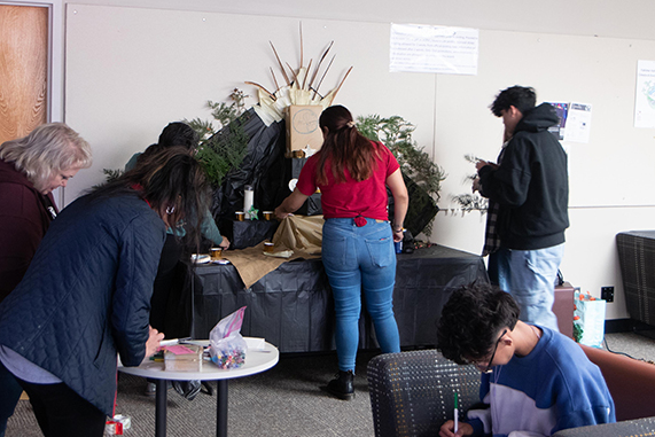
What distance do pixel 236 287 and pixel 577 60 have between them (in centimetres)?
289

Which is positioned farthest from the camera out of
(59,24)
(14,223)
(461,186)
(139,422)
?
(461,186)

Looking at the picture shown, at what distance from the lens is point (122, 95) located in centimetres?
410

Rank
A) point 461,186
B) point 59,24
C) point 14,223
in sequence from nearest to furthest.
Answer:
point 14,223 < point 59,24 < point 461,186

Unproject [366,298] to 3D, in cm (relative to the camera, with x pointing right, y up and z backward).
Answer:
(19, -40, -372)

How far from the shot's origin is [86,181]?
4.10m

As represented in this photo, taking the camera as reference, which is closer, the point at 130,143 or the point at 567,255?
the point at 130,143

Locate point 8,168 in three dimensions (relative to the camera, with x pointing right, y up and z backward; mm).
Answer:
(-907, 143, -2118)

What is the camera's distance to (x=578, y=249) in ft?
17.0

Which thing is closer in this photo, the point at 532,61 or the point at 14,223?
the point at 14,223

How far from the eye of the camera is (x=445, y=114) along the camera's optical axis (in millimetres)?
4730

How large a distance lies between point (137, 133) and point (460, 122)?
200 cm

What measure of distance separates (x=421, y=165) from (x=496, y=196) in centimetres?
86

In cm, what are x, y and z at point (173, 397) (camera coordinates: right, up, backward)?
(-77, -90, -371)

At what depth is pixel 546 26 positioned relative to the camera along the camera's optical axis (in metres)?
4.99

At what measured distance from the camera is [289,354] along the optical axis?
4352 millimetres

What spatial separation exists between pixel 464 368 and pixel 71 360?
1.11 m

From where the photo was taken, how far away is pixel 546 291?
12.5 ft

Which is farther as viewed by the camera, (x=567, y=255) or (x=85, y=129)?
(x=567, y=255)

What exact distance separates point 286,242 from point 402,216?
2.05 ft

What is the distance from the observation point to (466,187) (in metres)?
4.82

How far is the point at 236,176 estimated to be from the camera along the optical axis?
4.24 metres

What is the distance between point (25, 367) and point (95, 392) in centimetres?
17
